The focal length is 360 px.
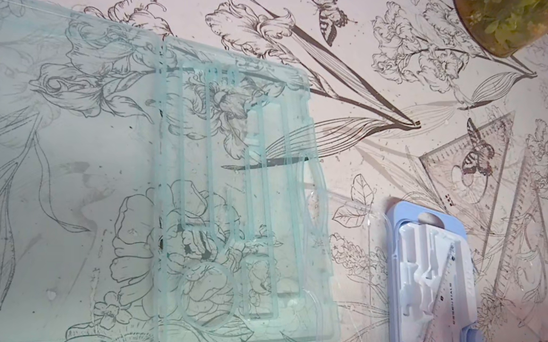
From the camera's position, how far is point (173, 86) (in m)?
0.325

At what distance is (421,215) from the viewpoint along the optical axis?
39.6cm

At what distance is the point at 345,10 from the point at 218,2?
174mm

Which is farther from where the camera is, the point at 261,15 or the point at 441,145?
the point at 441,145

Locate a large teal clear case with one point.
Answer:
[100, 193]

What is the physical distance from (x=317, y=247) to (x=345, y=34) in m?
0.259

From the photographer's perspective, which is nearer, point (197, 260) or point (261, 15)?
point (197, 260)

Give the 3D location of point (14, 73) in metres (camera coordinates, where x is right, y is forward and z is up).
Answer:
(-0.196, 0.268, 0.068)

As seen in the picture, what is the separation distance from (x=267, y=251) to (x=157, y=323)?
0.105 meters

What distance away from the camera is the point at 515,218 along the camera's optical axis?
0.479m

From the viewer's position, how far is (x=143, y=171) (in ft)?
0.926

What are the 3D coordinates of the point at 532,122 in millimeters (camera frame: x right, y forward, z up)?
(393, 586, 65)

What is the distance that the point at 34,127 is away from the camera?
259 millimetres

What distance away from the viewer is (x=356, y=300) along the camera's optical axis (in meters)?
0.322

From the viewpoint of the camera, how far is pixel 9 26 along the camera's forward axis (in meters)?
0.280

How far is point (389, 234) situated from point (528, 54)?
0.492m

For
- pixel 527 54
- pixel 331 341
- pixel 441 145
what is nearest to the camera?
pixel 331 341

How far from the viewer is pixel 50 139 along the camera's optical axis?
260mm
